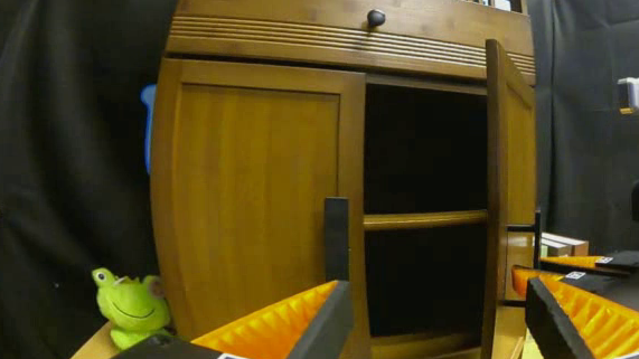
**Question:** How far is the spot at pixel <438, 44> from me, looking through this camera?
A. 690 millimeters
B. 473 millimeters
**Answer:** B.

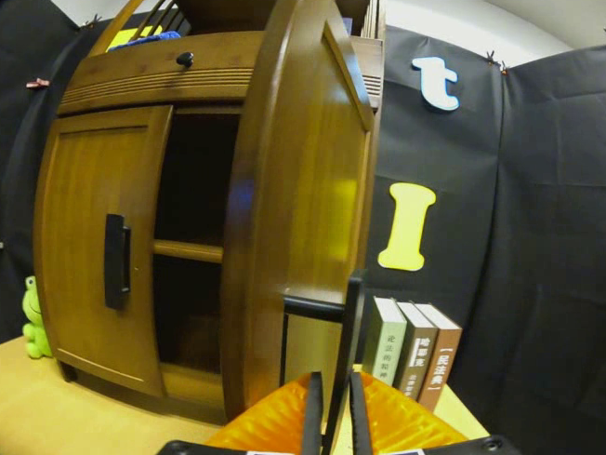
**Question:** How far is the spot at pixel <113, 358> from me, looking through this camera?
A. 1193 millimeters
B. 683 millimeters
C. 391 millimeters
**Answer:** C.

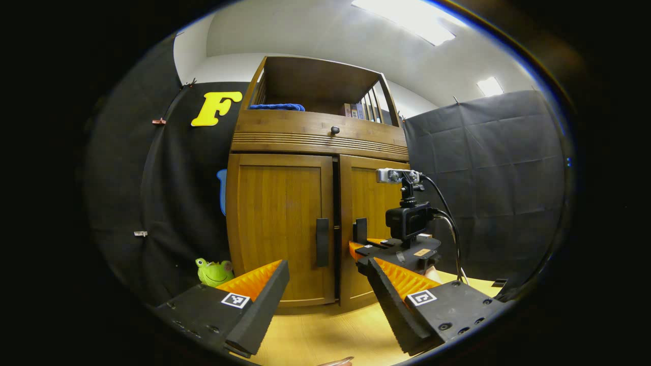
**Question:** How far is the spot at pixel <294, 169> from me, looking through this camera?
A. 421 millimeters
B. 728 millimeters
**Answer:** A.

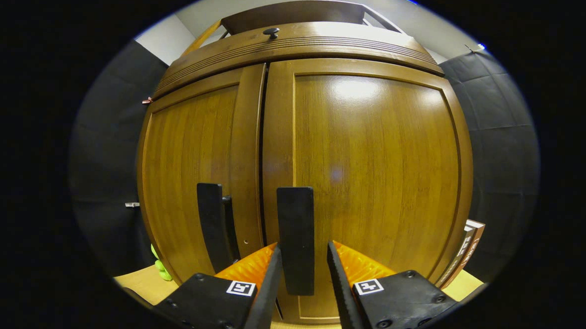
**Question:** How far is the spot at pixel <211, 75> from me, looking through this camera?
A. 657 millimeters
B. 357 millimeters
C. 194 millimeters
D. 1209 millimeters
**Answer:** C.

